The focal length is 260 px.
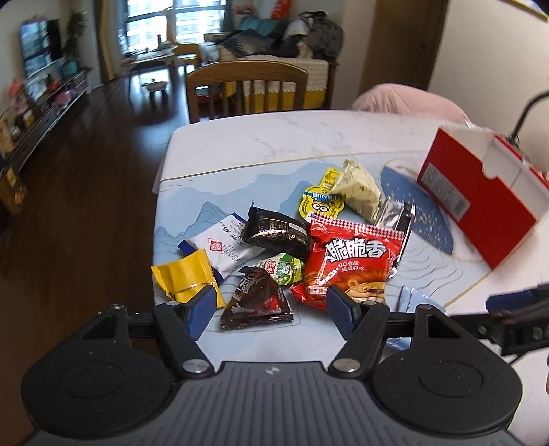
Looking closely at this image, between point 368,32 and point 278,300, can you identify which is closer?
point 278,300

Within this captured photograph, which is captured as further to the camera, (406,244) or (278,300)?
(406,244)

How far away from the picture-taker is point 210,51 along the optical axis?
258.9 cm

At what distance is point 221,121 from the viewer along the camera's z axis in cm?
47.4

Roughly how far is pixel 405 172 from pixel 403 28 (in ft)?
8.016

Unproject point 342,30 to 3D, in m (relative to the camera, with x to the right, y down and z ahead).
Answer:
(0.571, -1.612, 1.577)

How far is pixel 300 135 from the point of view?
454mm

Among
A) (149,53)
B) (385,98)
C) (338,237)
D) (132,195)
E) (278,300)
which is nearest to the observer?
(278,300)

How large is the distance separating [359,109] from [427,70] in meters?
2.343

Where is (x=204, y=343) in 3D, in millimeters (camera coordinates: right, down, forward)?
(-58, 99, 201)

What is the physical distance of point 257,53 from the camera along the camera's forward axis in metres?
1.771

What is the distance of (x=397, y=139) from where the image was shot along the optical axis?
0.494 meters

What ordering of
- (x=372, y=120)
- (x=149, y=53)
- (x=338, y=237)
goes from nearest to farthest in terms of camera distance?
1. (x=338, y=237)
2. (x=372, y=120)
3. (x=149, y=53)

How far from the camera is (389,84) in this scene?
0.763 meters

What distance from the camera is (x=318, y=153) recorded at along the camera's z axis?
415 millimetres

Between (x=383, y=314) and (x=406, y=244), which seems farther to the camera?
(x=406, y=244)

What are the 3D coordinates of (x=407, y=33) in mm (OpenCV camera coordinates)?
(1336, -1920, 1713)

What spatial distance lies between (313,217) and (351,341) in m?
0.210

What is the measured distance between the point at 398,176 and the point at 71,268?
4.611ft

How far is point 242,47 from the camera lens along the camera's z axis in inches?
77.82

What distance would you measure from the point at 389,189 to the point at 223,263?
277 mm

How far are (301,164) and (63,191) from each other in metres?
1.819

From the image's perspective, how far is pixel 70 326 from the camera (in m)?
0.814
